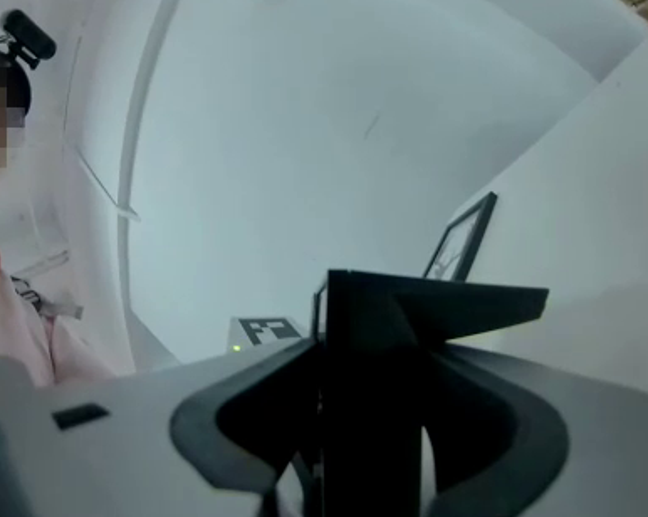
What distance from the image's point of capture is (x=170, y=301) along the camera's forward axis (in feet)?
4.869

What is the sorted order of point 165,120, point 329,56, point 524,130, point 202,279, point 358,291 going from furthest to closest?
point 202,279 > point 165,120 > point 329,56 > point 524,130 > point 358,291

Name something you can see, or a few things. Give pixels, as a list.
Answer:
- telephone [375,428]

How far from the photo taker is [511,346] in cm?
17.9

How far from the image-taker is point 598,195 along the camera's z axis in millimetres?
135

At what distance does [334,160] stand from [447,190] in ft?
1.102

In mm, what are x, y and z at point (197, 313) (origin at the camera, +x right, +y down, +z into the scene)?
(-702, 313, 1381)

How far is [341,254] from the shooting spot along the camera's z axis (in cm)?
82.7

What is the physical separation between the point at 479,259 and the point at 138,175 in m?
1.530

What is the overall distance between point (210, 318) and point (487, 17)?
5.369 ft

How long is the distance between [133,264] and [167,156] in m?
0.921

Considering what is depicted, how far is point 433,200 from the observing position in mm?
634

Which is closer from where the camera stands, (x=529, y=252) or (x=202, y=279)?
(x=529, y=252)

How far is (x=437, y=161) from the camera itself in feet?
1.924

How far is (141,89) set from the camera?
915 mm

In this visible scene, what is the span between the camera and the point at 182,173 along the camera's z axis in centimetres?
100.7

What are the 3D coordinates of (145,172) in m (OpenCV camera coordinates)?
(-0.919, -0.398, 1.127)

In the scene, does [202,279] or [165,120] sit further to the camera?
[202,279]
